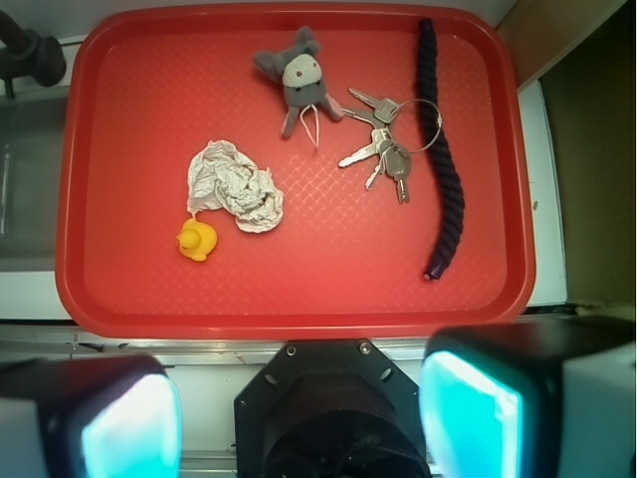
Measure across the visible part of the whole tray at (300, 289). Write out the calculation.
True size ≈ 42.3 cm
Edge pixels: (62, 175), (525, 167)
Size in the image = sqrt((525 - 62)^2 + (175 - 167)^2) = 463 px
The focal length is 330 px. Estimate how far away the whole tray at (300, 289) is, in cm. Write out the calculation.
Depth = focal length * true size / size in the image = 330 * 42.3 / 463 = 30.1 cm
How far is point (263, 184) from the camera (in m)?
0.28
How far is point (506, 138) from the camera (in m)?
0.30
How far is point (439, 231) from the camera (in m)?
0.30
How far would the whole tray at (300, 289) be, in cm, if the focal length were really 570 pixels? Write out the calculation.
Depth = focal length * true size / size in the image = 570 * 42.3 / 463 = 52.1 cm
